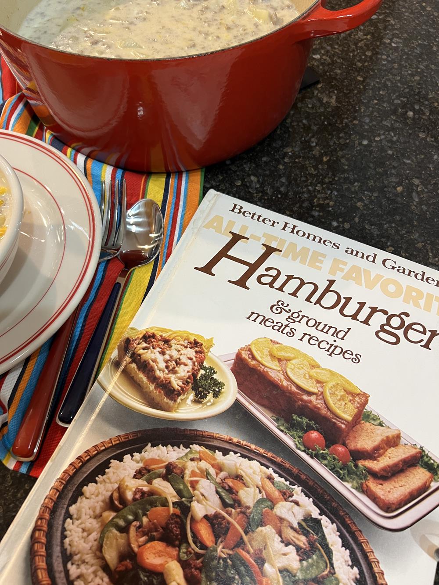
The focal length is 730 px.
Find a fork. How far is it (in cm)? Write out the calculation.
Pixel: (64, 334)
Edges: (20, 460), (125, 184)
Size in the image = √((125 − 20)² + (460 − 184)²) = 295 px
True size ≈ 16.6 cm
Depth = focal length × true size / size in the image = 730 × 16.6 / 295 = 41.1 cm
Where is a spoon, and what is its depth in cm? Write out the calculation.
Pixel: (132, 258)
Edges: (64, 425), (155, 202)
Size in the image = √((155 − 64)² + (425 − 202)²) = 241 px
True size ≈ 15.3 cm
Depth = focal length × true size / size in the image = 730 × 15.3 / 241 = 46.3 cm
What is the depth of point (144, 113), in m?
0.434
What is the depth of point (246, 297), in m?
0.448
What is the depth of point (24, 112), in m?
0.548
